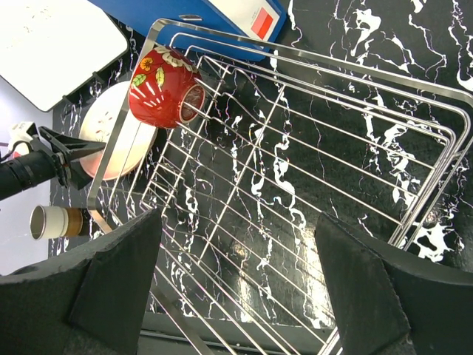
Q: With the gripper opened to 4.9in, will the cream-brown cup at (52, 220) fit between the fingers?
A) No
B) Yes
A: B
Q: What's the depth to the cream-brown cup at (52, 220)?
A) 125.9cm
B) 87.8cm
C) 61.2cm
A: C
